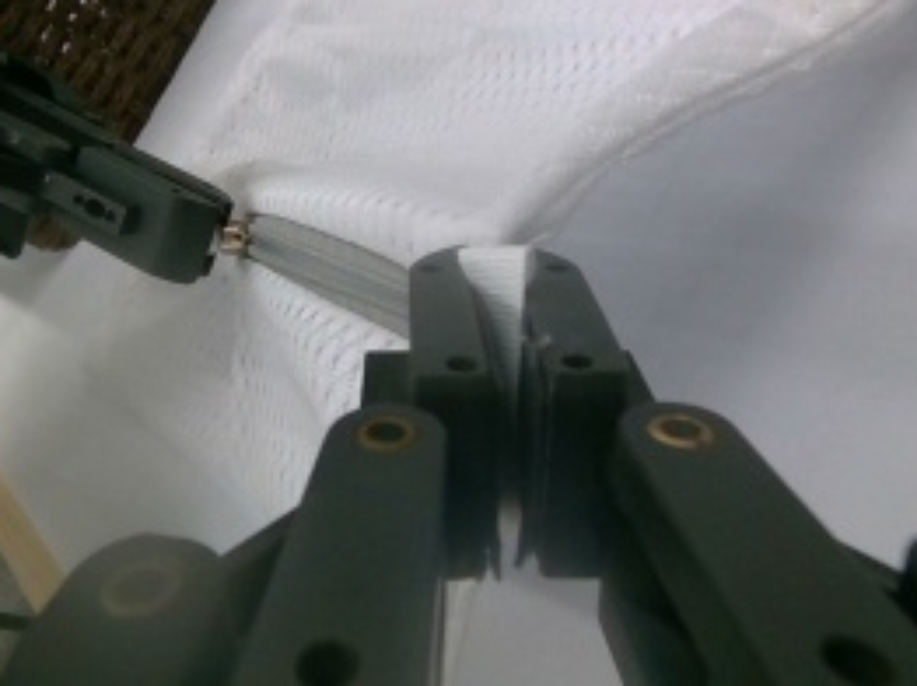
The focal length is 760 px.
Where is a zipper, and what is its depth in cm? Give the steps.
Location: (313, 257)
Edge pixels: (311, 290), (335, 239)
Size in the image = sqrt((335 - 311)^2 + (290 - 239)^2) = 56 px
True size: about 1.3 cm
Depth = focal length * true size / size in the image = 760 * 1.3 / 56 = 17.6 cm
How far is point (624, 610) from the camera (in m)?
0.072
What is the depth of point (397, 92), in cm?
28.1
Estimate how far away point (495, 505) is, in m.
0.084
